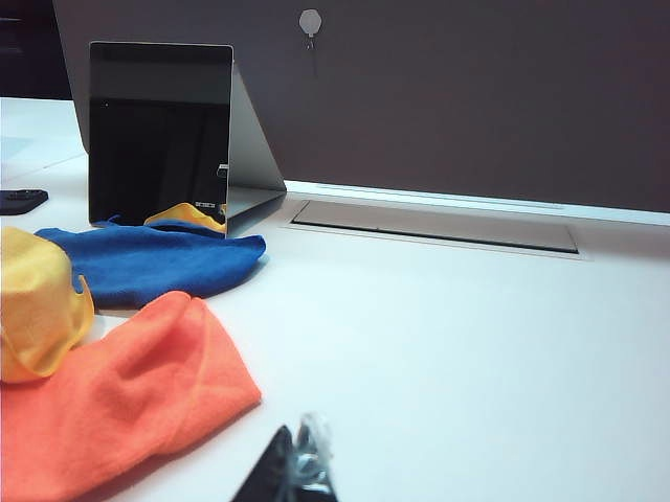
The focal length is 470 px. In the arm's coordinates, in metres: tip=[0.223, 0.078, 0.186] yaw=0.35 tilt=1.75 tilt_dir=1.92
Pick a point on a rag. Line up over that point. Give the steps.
Rag: pixel (37, 303)
Where the gripper would land: below the picture
Error right in the picture ~ -0.219 m
Error up in the picture ~ 0.236 m
Picture right, in the arm's axes = (cos(yaw), sin(yaw)) = (cos(0.35), sin(0.35)) = (0.939, 0.343)
Picture up, in the arm's axes = (-sin(yaw), cos(yaw)) = (-0.343, 0.939)
Move = error right * picture right + error up * picture up = -0.219 * (0.939, 0.343) + 0.236 * (-0.343, 0.939) = (-0.287, 0.146) m
Target = tip + move = (0.223, 0.078) + (-0.287, 0.146) = (-0.064, 0.224) m
Length of the move = sqrt((-0.287)**2 + 0.146**2) = 0.322 m
Lined up before the move (within 0.02 m)? 0.322 >= 0.02, so no
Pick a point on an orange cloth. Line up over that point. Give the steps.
Orange cloth: pixel (116, 397)
Where the gripper would land: below the picture
Error right in the picture ~ -0.131 m
Error up in the picture ~ 0.165 m
Picture right, in the arm's axes = (cos(yaw), sin(yaw)) = (cos(0.35), sin(0.35)) = (0.939, 0.343)
Picture up, in the arm's axes = (-sin(yaw), cos(yaw)) = (-0.343, 0.939)
Move = error right * picture right + error up * picture up = -0.131 * (0.939, 0.343) + 0.165 * (-0.343, 0.939) = (-0.180, 0.110) m
Target = tip + move = (0.223, 0.078) + (-0.180, 0.110) = (0.043, 0.188) m
Length of the move = sqrt((-0.180)**2 + 0.110**2) = 0.211 m
Lined up before the move (within 0.02 m)? 0.211 >= 0.02, so no
